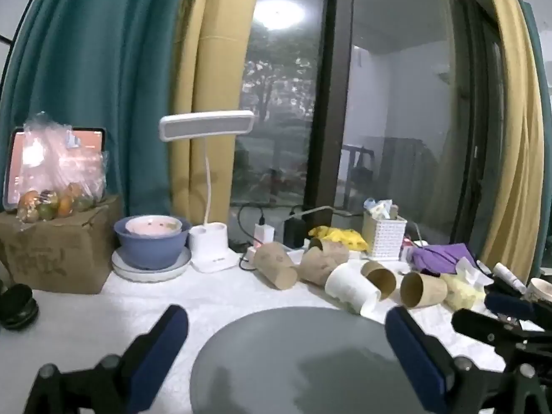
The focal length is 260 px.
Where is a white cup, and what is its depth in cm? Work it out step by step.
Position in the image: (345, 284)
Opposite edges: (344, 302), (362, 275)
Apparent span = sqrt((362 - 344)^2 + (302 - 275)^2) = 32 px
Physical span ≈ 5.6 cm
Distance from the camera = focal length * physical span / apparent span = 260 * 5.6 / 32 = 45.5 cm
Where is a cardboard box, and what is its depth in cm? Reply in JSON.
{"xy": [73, 263], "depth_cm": 31.9}
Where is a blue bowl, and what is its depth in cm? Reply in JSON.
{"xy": [143, 252], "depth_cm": 42.6}
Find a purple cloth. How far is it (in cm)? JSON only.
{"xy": [440, 260], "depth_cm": 60.6}
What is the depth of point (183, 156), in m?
0.492
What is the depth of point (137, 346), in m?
0.076
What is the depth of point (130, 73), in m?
0.410
